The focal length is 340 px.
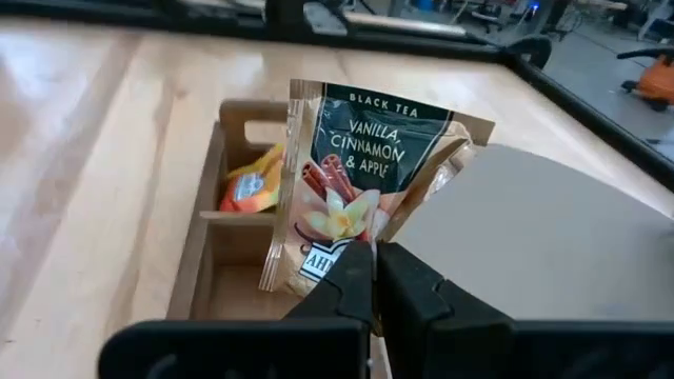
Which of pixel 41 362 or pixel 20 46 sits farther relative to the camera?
pixel 20 46

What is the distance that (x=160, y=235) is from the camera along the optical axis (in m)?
0.203

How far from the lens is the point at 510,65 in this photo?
0.550 metres

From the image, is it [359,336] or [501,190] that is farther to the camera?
[501,190]

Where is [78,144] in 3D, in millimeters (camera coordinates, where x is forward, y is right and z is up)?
(246, -191, 35)

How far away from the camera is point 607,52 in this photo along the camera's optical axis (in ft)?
11.756

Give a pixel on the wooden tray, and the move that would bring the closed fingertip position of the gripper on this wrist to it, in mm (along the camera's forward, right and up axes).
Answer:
[205, 264], offset (54, -75, -17)

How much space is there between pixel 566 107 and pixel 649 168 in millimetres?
130

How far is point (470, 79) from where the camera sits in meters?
0.486

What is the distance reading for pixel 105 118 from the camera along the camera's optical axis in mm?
274

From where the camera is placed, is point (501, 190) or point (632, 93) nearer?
point (501, 190)

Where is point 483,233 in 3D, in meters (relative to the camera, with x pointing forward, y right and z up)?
(0.256, 0.109, -0.031)

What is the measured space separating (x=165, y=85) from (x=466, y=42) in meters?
0.470

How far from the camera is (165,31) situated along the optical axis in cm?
41.6

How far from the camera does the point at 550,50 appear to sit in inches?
22.16

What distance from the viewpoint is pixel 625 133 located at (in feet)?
1.309

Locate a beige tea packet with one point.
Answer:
(357, 178)

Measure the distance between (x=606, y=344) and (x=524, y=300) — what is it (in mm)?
211

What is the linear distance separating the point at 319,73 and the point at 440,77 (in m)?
0.175
